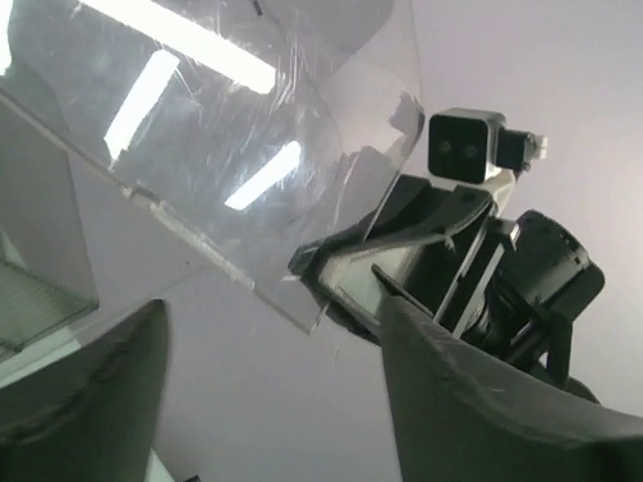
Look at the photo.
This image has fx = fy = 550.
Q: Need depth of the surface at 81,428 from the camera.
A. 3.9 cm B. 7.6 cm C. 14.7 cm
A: B
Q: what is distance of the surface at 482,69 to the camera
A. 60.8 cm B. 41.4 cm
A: A
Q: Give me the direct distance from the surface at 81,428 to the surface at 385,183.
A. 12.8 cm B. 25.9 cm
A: B
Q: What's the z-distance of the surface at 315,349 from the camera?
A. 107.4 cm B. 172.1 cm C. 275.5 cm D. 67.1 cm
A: D
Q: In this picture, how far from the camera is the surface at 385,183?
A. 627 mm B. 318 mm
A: B
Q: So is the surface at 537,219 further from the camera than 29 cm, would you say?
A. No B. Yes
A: B
